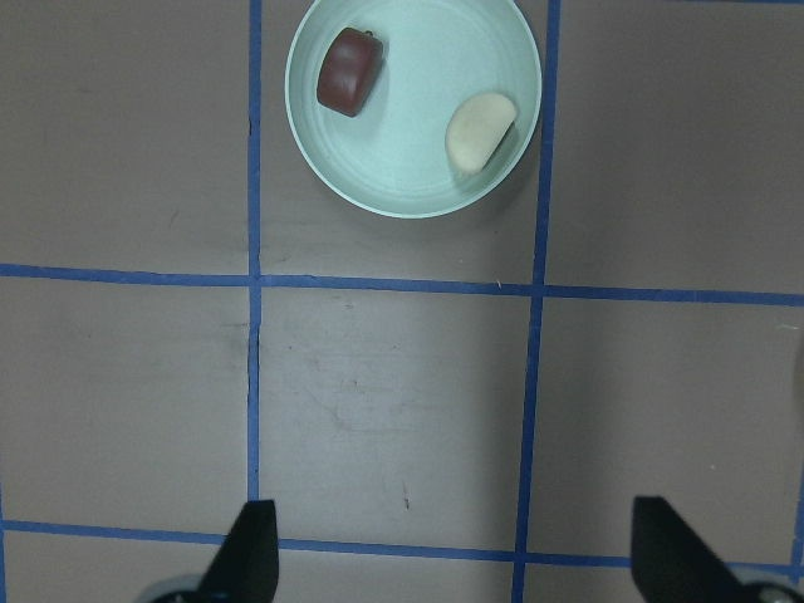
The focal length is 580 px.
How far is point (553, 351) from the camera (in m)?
0.495
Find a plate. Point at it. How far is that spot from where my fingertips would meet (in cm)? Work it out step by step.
Where the fingertips would meet: pixel (450, 512), depth ~ 16.0 cm
Plate: pixel (450, 50), depth ~ 46.7 cm
Forward = object depth - fingertip depth = 46.7 - 16.0 = 30.7 cm
Right of the fingertips ~ 2.3 cm
Down from the fingertips ~ -25.9 cm
Straight-line distance = sqrt(forward**2 + right**2 + down**2) = sqrt(30.7**2 + 2.3**2 + (-25.9)**2) = 40.2 cm
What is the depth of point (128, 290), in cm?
50.5
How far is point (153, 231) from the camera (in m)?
0.498
